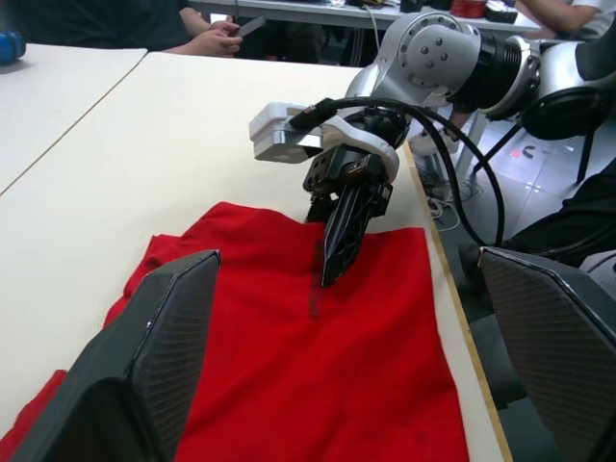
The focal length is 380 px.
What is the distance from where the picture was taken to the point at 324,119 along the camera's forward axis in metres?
0.258

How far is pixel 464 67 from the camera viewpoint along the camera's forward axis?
0.952 feet

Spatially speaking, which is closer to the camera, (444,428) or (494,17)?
(444,428)

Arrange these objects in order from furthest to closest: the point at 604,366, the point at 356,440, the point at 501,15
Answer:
the point at 501,15 > the point at 356,440 > the point at 604,366

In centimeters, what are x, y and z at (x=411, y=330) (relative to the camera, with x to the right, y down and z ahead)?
(6.7, 6.5, 24.4)

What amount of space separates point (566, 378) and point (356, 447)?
0.495ft

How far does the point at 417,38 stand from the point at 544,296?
0.255 metres

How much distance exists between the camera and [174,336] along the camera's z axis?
0.226 ft

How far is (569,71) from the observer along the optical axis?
0.932ft

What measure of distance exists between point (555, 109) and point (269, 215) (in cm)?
23.7

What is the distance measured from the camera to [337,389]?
214mm

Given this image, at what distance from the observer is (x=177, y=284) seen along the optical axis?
0.239 feet

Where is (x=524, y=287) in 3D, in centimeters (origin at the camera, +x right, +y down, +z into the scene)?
(4.7, 1.2, 8.2)

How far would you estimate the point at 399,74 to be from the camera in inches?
11.50

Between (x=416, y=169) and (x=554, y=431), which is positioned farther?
(x=416, y=169)

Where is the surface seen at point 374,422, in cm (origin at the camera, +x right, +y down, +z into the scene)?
(3.7, 10.3, 20.2)

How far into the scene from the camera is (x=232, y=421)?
19.8 centimetres

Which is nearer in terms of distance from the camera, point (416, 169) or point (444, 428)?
point (444, 428)

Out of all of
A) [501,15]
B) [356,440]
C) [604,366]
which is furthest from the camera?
[501,15]

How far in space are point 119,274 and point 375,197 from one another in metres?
0.193

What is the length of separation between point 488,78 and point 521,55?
2.9cm

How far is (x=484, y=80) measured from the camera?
0.296 metres

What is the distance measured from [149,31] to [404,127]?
832 mm
